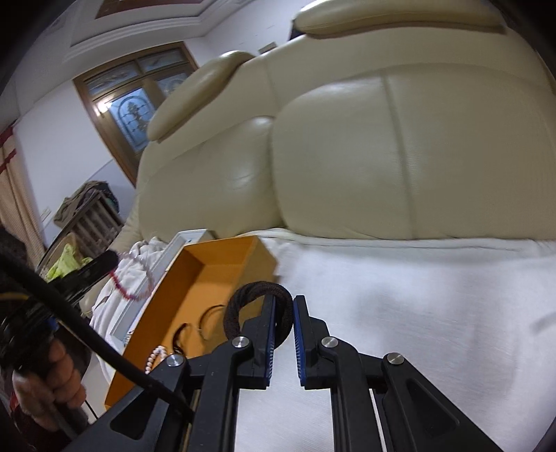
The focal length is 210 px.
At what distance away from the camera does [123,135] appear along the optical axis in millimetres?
2051

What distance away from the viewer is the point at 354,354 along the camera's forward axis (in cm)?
6.9

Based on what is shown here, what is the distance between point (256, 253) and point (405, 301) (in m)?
0.195

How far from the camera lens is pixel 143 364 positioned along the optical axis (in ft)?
0.928

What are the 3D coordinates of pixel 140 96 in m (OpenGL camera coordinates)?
(-2.134, 2.253, -2.104)

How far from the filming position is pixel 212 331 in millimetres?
210

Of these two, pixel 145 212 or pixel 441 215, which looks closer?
pixel 441 215

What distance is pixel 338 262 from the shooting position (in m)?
0.297

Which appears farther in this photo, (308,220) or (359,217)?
(308,220)

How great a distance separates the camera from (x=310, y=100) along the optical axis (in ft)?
1.036

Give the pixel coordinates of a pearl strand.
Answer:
(156, 358)

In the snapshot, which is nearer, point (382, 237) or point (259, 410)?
point (259, 410)

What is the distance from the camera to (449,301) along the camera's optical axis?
176 millimetres

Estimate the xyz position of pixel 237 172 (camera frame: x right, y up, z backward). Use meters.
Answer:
(-0.094, 0.156, -0.435)

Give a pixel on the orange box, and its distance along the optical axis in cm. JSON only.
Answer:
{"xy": [195, 278], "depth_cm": 41.0}

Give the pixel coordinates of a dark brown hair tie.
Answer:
(240, 306)

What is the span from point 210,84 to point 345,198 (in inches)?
20.11

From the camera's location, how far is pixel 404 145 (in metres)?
0.219

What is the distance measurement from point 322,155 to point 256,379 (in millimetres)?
312

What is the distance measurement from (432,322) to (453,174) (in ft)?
0.582
